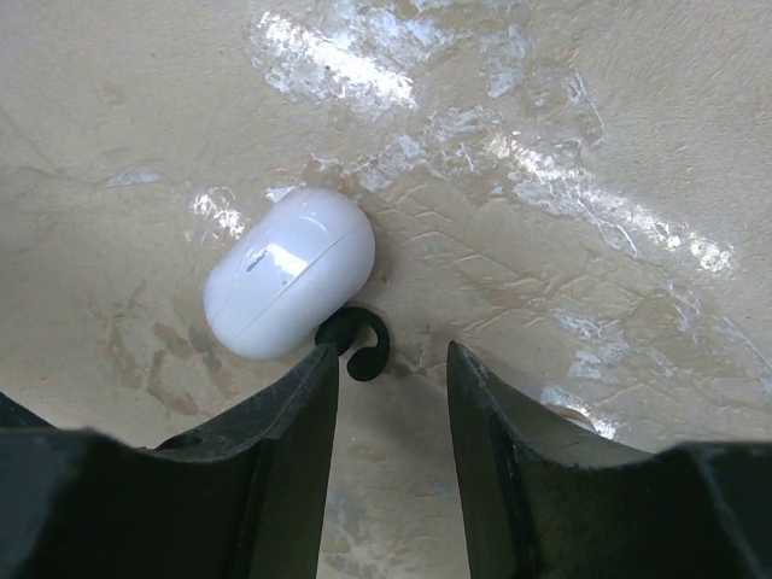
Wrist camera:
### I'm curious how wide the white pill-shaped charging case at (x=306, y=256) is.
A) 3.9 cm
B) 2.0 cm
A

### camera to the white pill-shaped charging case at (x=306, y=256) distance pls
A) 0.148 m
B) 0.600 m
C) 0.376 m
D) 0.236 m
A

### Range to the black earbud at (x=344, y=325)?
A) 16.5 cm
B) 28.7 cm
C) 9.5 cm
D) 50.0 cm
A

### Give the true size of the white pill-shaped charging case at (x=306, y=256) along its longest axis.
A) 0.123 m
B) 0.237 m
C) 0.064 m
C

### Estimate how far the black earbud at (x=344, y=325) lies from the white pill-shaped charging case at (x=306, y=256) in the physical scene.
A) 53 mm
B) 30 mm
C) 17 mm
B

